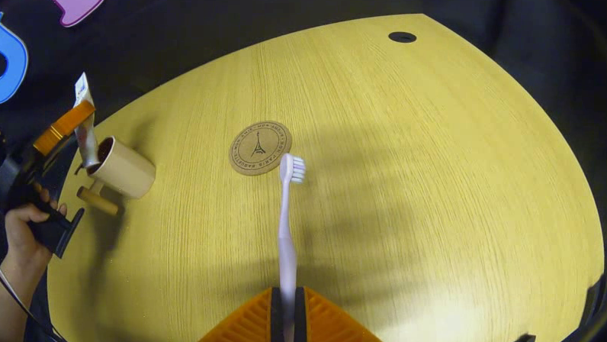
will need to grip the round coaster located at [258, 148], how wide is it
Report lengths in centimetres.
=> 9.4 centimetres.
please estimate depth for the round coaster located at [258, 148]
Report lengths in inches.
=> 12.8 inches.
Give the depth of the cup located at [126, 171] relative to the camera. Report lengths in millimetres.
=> 317 millimetres.
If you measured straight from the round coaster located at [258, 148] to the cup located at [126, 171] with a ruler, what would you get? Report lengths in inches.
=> 8.0 inches.
